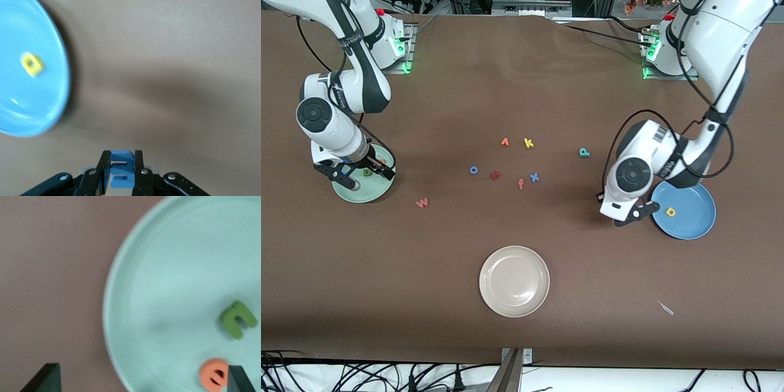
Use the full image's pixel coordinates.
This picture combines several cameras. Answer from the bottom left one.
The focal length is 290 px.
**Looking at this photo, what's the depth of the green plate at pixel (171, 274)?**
Around 215 millimetres

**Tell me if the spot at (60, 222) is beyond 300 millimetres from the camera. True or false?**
False

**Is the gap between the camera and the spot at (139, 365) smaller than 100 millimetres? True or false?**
False

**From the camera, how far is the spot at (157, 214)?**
Around 185 millimetres

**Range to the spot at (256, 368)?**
Around 230 millimetres

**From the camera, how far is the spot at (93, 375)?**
Around 243 millimetres

